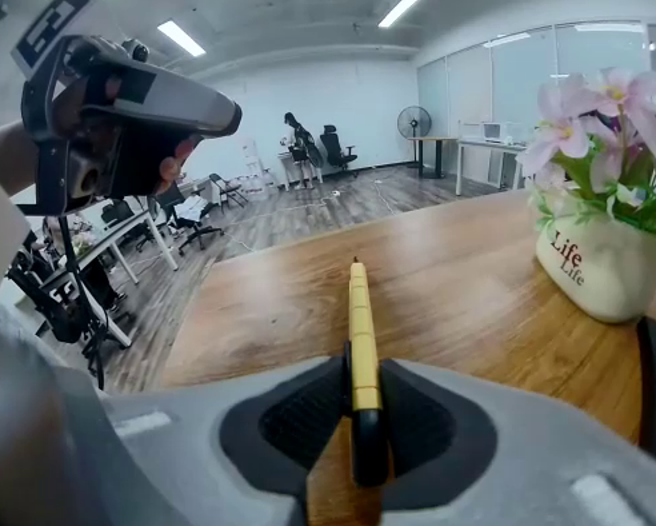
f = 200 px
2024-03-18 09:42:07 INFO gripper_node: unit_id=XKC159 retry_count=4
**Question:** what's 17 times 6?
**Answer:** 17 times 6 is 102.

**Question:** depth of the spot seen at x=462, y=282
**Answer:** It's 0.15 m away.

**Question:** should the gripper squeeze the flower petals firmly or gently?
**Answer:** Gently

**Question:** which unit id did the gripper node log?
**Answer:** The logged unit id is XKC159.

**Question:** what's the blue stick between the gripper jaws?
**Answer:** The stick between the jaws is actually yellow with a black end, not blue.

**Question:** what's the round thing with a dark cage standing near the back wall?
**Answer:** It's a standing fan.

